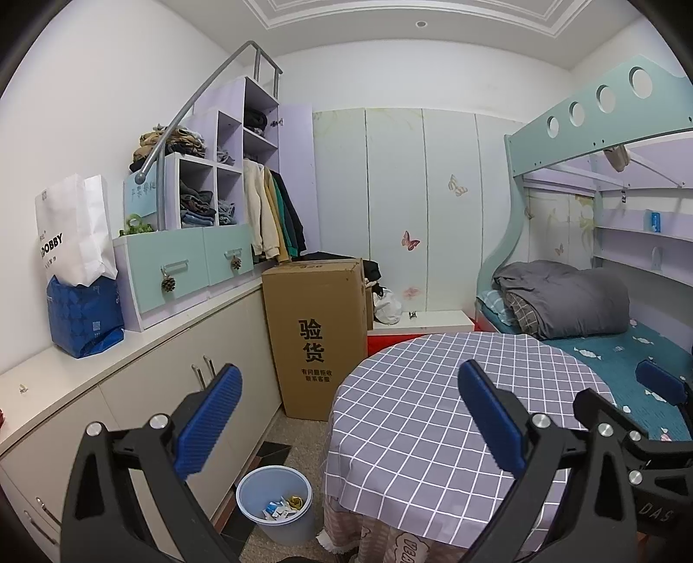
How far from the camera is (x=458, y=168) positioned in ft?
5.178

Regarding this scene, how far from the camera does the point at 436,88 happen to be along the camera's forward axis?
4.763ft

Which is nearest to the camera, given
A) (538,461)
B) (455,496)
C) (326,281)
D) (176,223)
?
(538,461)

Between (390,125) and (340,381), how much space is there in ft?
5.403

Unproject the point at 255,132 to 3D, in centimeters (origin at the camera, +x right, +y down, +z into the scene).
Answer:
(-59.0, -100.1, 141.3)

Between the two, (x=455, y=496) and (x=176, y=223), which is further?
(x=176, y=223)

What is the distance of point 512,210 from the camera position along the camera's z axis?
1.559 m

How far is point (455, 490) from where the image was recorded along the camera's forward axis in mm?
235

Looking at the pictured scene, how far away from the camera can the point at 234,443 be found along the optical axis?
2.872 ft

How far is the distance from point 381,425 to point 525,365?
1.175 feet

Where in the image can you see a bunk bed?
[607, 338]

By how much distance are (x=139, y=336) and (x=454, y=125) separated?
2080 mm

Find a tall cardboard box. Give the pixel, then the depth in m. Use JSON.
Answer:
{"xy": [318, 338], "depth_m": 1.214}

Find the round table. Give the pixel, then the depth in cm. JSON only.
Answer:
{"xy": [412, 412], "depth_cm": 40.4}

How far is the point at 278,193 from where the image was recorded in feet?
4.574

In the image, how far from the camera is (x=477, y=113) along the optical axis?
1.453 meters

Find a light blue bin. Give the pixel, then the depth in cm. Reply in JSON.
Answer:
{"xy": [276, 507], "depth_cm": 69.0}

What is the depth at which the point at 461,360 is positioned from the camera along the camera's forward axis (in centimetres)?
54.7

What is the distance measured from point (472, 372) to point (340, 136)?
1.895 metres

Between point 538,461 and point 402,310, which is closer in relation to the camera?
point 538,461

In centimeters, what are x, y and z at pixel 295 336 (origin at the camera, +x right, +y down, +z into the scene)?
(-25.1, 22.2, 122.8)
